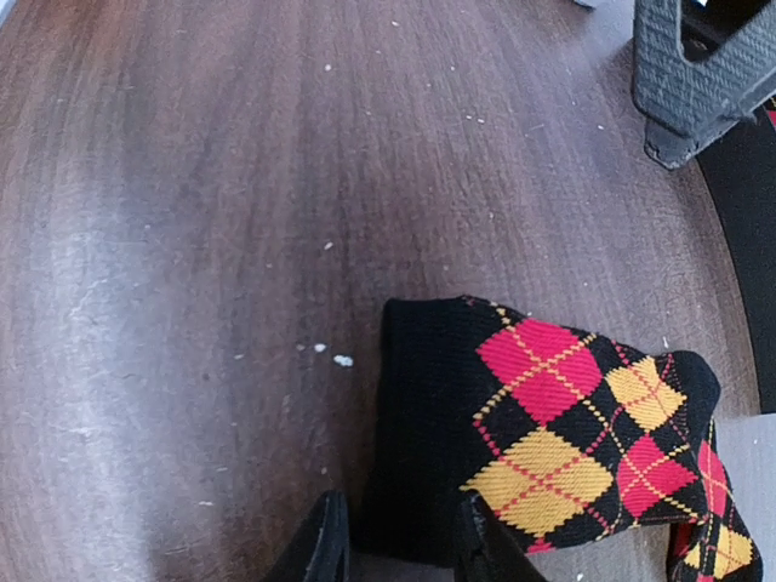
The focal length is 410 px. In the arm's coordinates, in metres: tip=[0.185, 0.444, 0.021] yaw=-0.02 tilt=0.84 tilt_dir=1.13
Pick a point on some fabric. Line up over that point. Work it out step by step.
Fabric: pixel (580, 433)
Spot straight below the gripper: (391, 504)
Error right in the picture ≈ 0.065 m
Error up in the picture ≈ 0.014 m
Picture right, in the arm's axes = (cos(yaw), sin(yaw)) = (cos(-0.02), sin(-0.02)) = (1.000, -0.020)
Picture up, in the arm's axes = (-sin(yaw), cos(yaw)) = (0.020, 1.000)
Move = error right × picture right + error up × picture up = 0.065 × (1.000, -0.020) + 0.014 × (0.020, 1.000) = (0.065, 0.013) m
Target = tip + move = (0.185, 0.444) + (0.065, 0.013) = (0.250, 0.457) m
Length of the move = √(0.065² + 0.013²) = 0.066 m
Lined up to begin with (within 0.02 m)? 0.066 ≥ 0.02, so no
